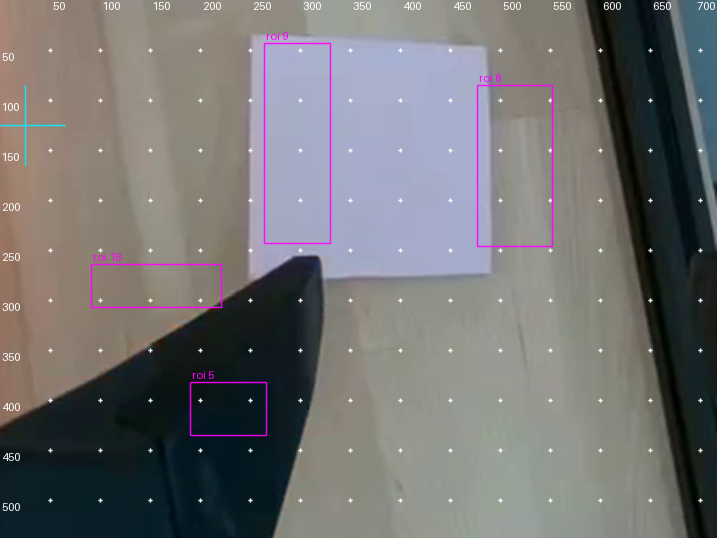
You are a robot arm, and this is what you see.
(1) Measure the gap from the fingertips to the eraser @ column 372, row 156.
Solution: I'd put it at 12.2 cm.
